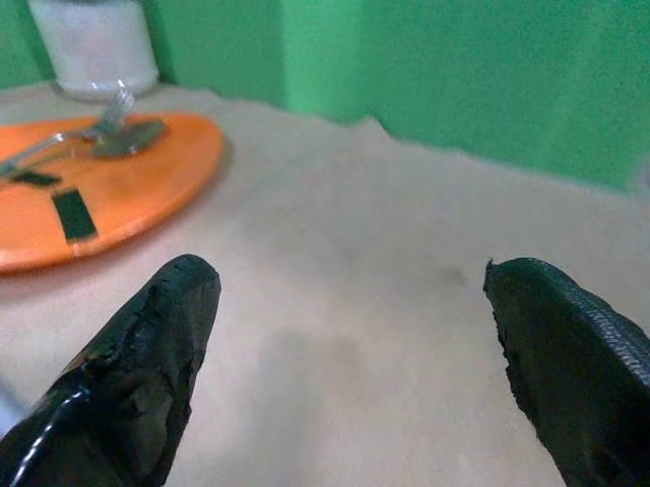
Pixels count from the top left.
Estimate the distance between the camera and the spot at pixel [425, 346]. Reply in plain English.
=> I'd estimate 7.6 inches.
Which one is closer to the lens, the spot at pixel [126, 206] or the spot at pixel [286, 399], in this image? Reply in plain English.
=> I'd say the spot at pixel [286, 399].
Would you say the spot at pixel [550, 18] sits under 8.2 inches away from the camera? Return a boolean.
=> false
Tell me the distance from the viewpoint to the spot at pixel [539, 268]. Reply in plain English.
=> Somewhere near 3.2 inches.
